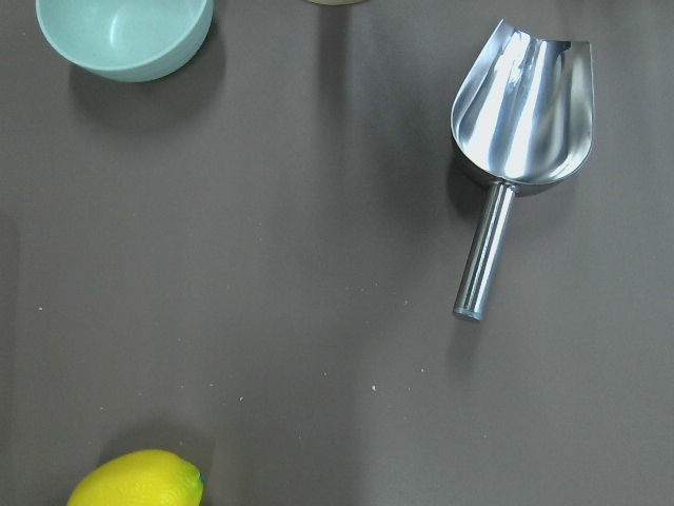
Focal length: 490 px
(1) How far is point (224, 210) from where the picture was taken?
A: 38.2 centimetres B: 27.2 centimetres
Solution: A
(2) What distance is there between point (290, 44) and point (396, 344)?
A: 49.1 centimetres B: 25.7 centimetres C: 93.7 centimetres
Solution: B
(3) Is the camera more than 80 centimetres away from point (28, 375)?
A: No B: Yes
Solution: A
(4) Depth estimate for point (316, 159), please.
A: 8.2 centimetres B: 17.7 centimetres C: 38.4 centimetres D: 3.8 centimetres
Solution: C
